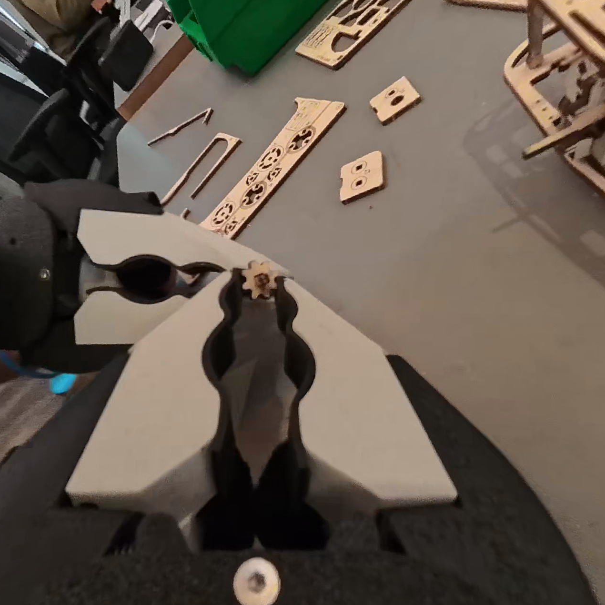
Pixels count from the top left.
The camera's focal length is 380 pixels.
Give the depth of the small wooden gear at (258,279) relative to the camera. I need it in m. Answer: The camera is 0.144 m from the small wooden gear at (258,279).
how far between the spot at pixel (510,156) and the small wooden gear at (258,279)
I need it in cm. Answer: Looks like 12.5 cm.
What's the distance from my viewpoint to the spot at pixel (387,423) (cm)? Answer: About 7.8 cm.
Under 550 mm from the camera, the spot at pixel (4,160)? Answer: no
